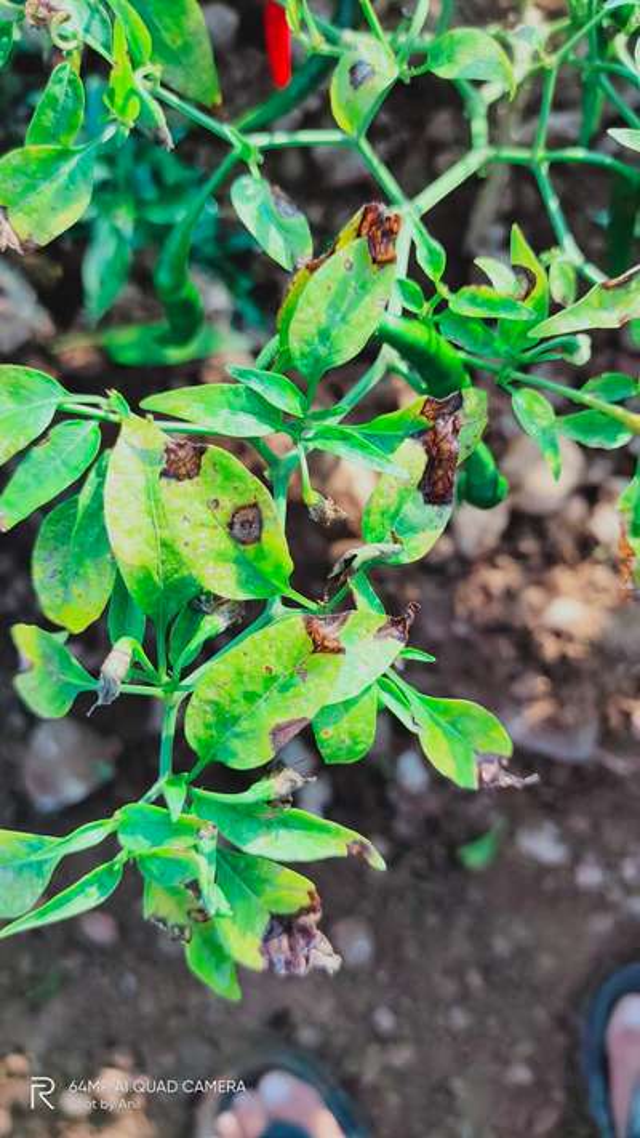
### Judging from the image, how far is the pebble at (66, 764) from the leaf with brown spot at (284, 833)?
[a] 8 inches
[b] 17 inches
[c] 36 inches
[b] 17 inches

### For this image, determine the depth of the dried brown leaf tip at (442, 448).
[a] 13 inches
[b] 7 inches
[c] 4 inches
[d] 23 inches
[d] 23 inches

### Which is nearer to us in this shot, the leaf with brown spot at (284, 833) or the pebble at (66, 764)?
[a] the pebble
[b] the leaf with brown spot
[b] the leaf with brown spot

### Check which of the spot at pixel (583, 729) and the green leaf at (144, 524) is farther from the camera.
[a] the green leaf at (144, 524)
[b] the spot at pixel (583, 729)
[b] the spot at pixel (583, 729)

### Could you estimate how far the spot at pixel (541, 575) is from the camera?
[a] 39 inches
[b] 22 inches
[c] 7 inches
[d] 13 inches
[a] 39 inches

